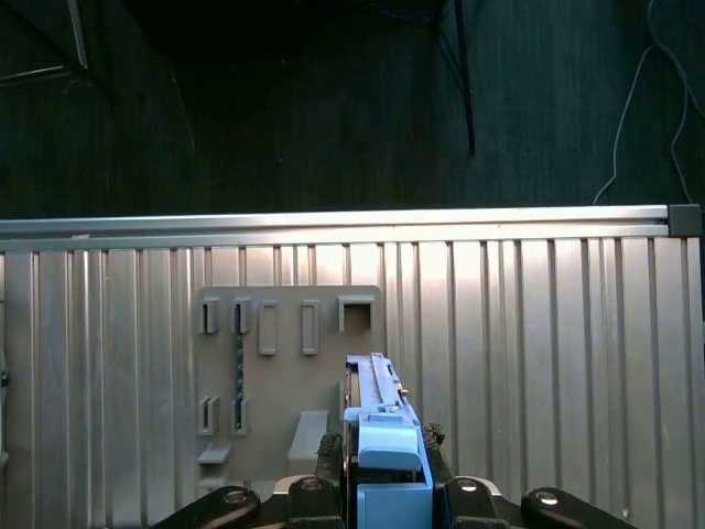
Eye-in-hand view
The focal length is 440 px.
Prompt: Which is nearer to us in this shot, the grey fixture plate at (289,369) or the disk at (381,425)?
Response: disk

Prompt: Which is nearer to us in this shot, pixel (484,472) or pixel (111,34)?
Response: pixel (484,472)

Prompt: Which is nearer to us in this shot, pixel (327,423) or pixel (422,42)?
Response: pixel (327,423)

Prompt: Which is nearer to us in this shot, pixel (429,484) or pixel (669,36)?
Response: pixel (429,484)

Prompt: Can you tell how far pixel (30,118) is from the camera in cm?
Response: 132.6

Prompt: Between the grey fixture plate at (289,369) and pixel (30,118), what's the distance in cm?
Response: 137.3

Prompt: What's the distance between the disk at (381,425) and pixel (327,423) in cm?
Response: 35.5

